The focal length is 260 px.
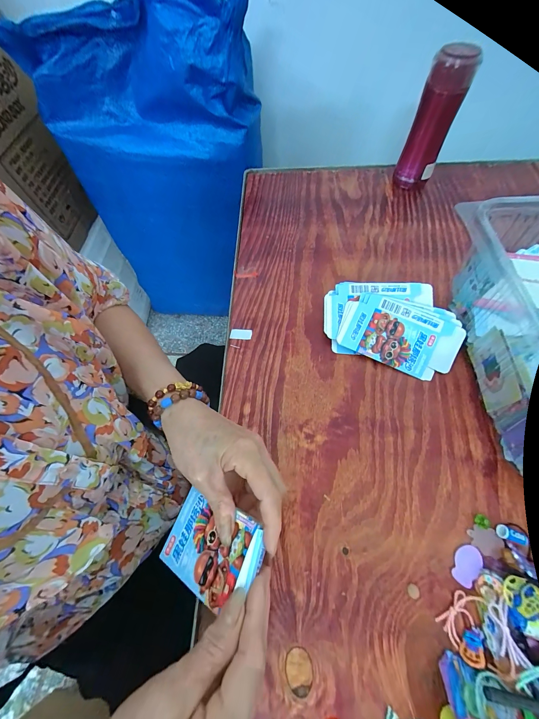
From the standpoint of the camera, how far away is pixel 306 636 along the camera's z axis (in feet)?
0.793

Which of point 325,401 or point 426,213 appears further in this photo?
point 426,213

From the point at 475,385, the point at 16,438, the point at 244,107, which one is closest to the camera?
the point at 16,438

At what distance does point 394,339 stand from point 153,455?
0.347 m

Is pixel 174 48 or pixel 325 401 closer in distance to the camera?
pixel 325 401

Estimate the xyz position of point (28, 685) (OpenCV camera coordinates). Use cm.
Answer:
(-61.3, 83.0, 67.4)

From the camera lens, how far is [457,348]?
350 mm

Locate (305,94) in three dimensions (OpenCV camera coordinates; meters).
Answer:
(0.081, -0.605, 0.605)

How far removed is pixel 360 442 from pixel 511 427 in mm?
157

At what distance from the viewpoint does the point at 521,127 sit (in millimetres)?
518

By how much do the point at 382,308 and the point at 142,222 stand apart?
0.822 meters

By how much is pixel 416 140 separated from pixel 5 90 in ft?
2.960

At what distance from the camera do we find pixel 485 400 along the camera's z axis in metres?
0.320

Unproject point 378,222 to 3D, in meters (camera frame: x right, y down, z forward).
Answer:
(0.206, -0.259, 0.500)

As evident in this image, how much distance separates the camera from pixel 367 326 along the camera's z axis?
1.192 ft

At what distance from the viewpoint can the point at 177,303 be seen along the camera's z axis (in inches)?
46.03

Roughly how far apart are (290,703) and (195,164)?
3.014 ft

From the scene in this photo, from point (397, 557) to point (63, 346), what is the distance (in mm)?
365

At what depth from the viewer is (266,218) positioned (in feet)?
1.756

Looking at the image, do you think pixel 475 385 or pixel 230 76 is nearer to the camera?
pixel 475 385

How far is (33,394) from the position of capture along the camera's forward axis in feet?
0.596

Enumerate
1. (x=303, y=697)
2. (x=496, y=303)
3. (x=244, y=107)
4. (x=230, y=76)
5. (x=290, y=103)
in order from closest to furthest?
(x=303, y=697) < (x=496, y=303) < (x=230, y=76) < (x=244, y=107) < (x=290, y=103)

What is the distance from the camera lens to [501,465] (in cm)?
30.0
